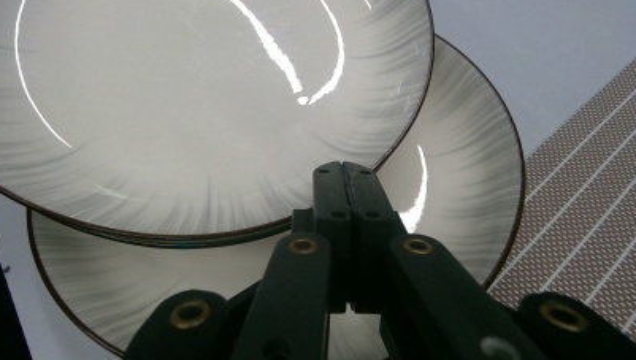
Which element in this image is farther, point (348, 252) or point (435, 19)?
point (435, 19)

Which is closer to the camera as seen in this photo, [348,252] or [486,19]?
[348,252]

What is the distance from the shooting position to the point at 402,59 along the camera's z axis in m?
0.160

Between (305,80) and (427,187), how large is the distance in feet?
0.272

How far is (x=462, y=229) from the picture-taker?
115 millimetres

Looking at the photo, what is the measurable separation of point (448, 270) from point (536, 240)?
0.100 metres

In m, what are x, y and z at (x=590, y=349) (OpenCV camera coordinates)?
(0.040, 0.025, 0.051)

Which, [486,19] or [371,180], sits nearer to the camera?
[371,180]

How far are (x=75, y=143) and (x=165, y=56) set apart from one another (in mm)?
61

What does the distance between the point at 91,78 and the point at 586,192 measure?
0.227m

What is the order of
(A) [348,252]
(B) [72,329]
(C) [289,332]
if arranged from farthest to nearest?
(B) [72,329] > (A) [348,252] > (C) [289,332]

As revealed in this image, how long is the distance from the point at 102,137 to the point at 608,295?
21.0cm

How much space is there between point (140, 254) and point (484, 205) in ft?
0.389

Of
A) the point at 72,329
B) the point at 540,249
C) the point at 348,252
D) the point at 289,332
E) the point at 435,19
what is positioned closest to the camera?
the point at 289,332

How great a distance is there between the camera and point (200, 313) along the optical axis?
0.188 ft

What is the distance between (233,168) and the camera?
149mm

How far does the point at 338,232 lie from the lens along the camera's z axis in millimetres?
79

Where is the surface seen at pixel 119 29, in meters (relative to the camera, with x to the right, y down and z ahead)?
(-0.095, -0.072, 0.163)

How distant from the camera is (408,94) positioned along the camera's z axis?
151 millimetres

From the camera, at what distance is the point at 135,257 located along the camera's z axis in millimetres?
116

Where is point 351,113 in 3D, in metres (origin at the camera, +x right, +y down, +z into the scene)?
(0.016, -0.031, 0.163)

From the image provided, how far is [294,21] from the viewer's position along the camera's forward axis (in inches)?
7.09

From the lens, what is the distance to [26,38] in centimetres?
14.0
